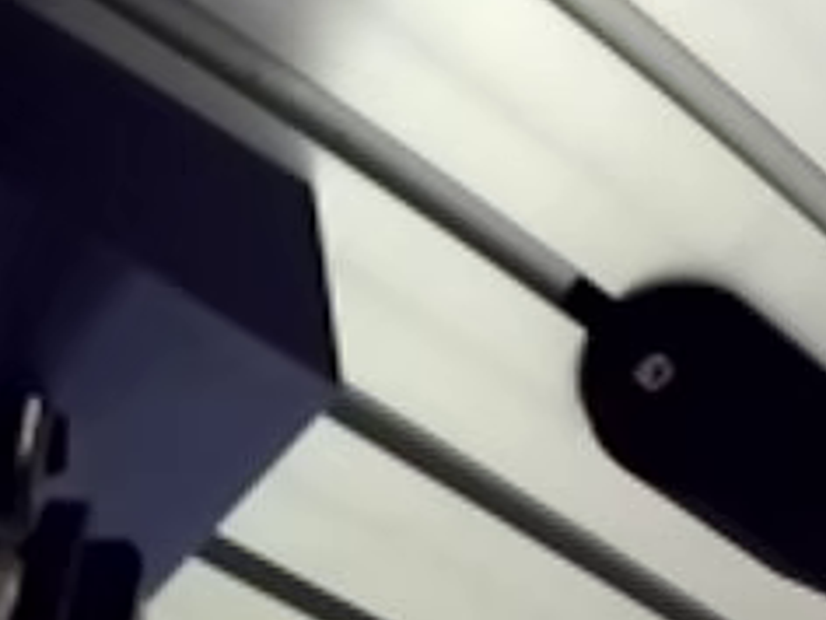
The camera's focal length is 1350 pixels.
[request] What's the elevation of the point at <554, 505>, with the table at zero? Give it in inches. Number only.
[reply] 0.0
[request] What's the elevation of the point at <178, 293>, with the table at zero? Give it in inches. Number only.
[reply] 2.7
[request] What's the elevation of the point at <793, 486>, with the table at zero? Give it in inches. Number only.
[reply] 0.9
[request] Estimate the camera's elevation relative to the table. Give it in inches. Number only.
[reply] 9.4
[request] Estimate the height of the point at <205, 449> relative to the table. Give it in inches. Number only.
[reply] 2.8
